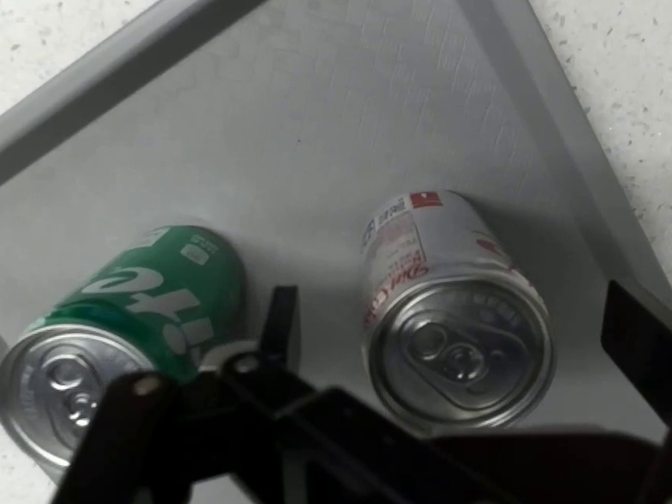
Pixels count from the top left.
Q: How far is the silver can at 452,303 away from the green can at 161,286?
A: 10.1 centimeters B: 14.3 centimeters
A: A
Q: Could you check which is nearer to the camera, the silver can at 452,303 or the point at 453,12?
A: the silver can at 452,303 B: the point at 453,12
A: A
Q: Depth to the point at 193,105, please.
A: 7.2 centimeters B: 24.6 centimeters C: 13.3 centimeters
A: B
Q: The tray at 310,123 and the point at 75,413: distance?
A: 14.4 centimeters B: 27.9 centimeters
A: A
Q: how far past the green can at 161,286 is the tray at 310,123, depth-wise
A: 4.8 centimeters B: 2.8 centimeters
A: A
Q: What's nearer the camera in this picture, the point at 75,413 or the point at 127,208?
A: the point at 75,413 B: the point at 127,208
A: A
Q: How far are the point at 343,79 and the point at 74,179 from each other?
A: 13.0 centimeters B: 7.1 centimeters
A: A
